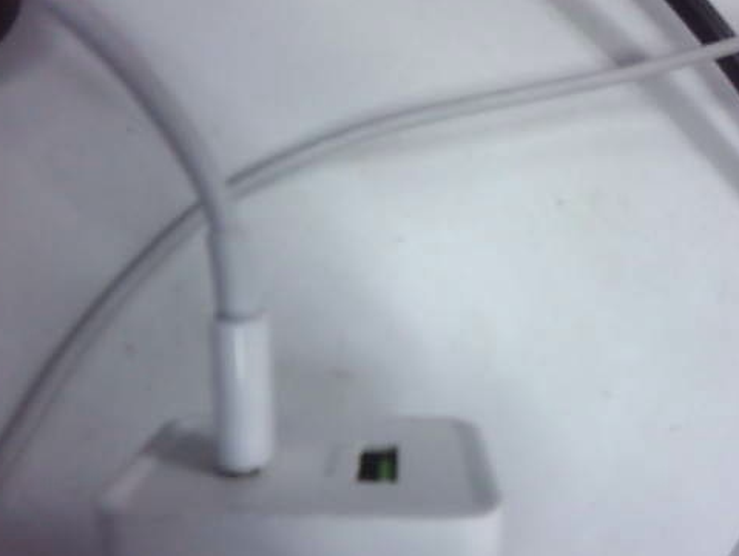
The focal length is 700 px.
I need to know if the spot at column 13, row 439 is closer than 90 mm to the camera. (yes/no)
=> no
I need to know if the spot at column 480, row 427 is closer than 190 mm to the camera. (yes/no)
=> yes
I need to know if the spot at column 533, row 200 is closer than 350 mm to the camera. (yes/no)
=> yes
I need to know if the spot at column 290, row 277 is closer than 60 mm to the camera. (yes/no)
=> no
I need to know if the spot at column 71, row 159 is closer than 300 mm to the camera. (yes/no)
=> yes
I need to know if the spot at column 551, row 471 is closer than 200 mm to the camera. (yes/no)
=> yes
